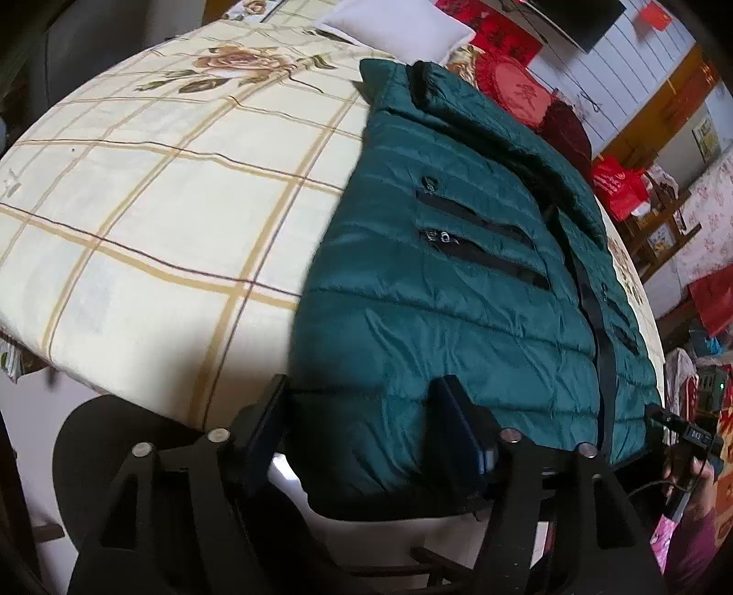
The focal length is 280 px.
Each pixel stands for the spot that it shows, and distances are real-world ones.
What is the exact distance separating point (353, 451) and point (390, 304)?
0.065 metres

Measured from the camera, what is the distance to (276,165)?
0.185m

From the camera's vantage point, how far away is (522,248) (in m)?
0.194

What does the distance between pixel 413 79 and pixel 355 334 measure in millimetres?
323

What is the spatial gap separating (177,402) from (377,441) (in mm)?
89

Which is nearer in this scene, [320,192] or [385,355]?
[385,355]

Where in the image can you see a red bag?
[618, 182]

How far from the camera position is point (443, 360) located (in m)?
0.121

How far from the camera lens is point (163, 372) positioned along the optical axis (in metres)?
0.103

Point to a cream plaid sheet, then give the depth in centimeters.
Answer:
[160,192], 14.0 centimeters

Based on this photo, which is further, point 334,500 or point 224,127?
point 224,127

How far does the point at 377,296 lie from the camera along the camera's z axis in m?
0.129

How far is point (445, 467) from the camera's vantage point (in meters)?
0.093

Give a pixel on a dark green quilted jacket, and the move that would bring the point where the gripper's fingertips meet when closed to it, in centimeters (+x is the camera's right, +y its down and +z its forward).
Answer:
(458, 274), offset (5.1, -5.3, 2.1)

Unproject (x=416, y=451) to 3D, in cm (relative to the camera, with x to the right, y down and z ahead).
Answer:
(1.9, 5.6, 9.8)

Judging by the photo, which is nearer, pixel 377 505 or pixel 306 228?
pixel 377 505

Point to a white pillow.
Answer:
(398, 27)

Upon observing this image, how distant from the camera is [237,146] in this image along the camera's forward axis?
0.596 feet

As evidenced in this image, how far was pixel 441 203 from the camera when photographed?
18.5 centimetres

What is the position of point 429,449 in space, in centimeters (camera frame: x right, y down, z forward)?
(2.5, 5.7, 10.0)

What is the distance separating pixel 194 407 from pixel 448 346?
4.70 inches
